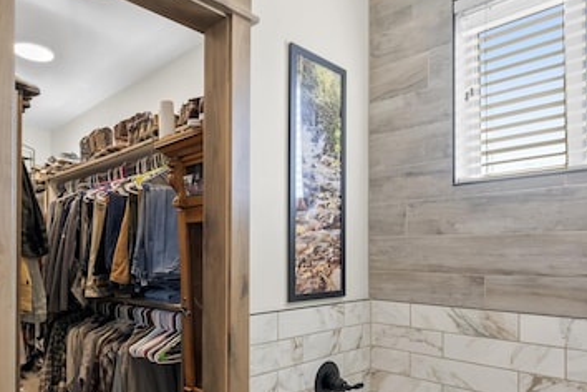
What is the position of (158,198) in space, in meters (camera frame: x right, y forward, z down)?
(-0.79, 2.50, 0.02)

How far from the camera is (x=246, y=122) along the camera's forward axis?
147 cm

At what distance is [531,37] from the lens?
1.73 meters

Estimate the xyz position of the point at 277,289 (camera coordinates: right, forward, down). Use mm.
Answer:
(-63, 1537, 338)

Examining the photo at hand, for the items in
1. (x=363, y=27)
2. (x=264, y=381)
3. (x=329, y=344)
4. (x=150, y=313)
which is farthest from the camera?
(x=150, y=313)

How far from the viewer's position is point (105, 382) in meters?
2.54

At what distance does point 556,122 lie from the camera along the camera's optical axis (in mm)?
1625

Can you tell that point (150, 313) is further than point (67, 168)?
No

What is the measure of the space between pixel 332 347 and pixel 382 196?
2.22 ft

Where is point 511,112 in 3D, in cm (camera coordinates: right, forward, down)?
(77, 173, -28)

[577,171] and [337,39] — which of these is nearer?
[577,171]

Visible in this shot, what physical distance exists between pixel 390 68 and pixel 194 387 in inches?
68.6

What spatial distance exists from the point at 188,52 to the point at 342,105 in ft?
4.99

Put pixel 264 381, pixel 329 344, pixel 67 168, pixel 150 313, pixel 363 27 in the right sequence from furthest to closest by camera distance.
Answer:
pixel 67 168, pixel 150 313, pixel 363 27, pixel 329 344, pixel 264 381

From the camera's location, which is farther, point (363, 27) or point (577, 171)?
point (363, 27)

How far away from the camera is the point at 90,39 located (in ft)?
9.16

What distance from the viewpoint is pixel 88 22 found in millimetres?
2601

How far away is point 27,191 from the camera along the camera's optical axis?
6.50ft

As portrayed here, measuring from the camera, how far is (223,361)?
52.4 inches

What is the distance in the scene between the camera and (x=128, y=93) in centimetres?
355

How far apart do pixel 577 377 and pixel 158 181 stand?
219 centimetres

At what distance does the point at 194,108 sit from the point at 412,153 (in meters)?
1.09

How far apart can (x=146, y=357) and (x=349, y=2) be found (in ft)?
6.58
